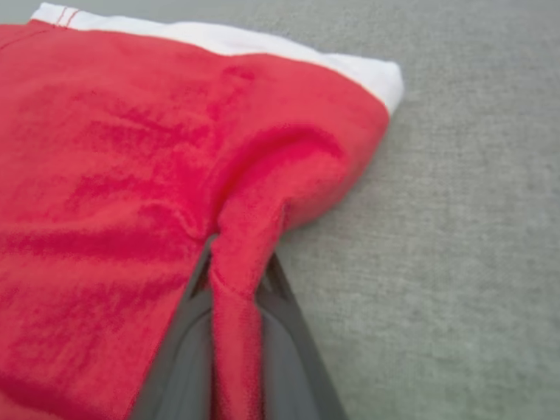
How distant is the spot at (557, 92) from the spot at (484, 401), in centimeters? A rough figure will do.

11

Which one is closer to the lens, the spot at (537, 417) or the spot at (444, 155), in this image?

spot at (537, 417)

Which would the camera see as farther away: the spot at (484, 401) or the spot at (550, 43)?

spot at (550, 43)

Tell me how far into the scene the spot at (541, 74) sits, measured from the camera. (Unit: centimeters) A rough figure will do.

14

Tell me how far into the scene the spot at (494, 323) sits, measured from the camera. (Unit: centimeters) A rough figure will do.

9

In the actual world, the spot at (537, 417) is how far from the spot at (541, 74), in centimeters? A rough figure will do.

12

